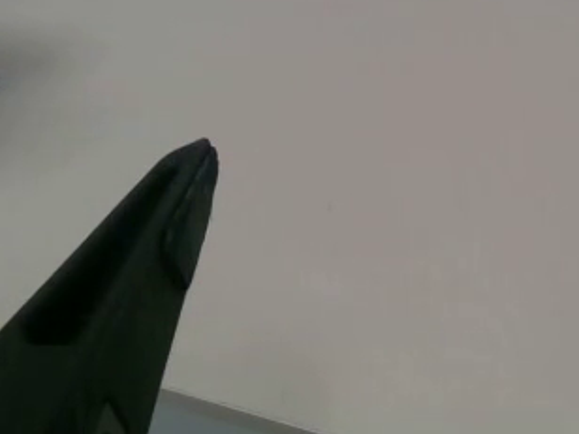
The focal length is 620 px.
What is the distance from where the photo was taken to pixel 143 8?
1.999 feet

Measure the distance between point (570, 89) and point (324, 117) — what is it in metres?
0.197

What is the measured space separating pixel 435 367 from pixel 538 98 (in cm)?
24.9

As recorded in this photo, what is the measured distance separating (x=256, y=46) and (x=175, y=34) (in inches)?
3.09

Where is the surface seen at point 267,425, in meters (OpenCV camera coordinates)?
(-0.009, 0.098, 0.302)

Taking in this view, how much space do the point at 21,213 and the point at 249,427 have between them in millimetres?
222

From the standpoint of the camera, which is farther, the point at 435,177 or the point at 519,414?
the point at 435,177

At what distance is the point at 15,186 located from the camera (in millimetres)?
453

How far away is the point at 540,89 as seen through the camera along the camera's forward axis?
45.4cm

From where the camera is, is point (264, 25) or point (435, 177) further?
point (264, 25)

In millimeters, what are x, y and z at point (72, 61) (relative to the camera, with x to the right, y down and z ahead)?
(-182, -135, 560)

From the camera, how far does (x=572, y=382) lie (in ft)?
0.932

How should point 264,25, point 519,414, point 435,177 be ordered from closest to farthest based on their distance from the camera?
1. point 519,414
2. point 435,177
3. point 264,25

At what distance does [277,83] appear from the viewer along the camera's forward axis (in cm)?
50.1

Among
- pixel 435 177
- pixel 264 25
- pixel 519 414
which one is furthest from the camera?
pixel 264 25

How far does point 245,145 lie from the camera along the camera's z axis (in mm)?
447

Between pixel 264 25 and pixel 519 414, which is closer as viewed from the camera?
pixel 519 414

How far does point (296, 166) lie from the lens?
422 millimetres

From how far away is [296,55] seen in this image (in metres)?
0.529

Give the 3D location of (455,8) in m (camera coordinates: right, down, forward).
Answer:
(0.160, -0.203, 0.565)

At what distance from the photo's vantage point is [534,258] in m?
0.338

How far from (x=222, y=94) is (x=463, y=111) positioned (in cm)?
19.0

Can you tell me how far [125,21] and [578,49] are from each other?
415mm
